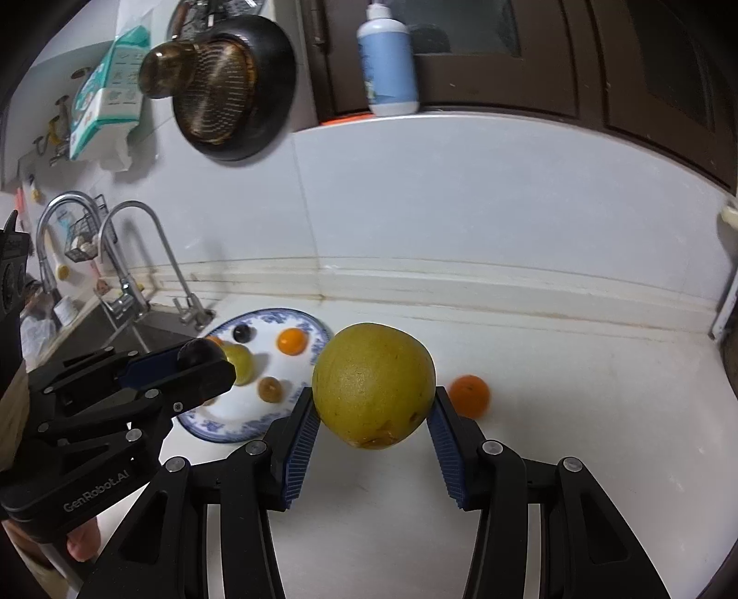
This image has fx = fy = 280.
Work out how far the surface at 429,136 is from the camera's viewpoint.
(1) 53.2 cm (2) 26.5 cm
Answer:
(2)
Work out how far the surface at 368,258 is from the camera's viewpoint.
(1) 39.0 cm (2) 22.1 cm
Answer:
(1)
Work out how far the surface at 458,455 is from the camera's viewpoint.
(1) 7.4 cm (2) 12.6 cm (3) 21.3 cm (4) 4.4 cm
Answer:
(1)
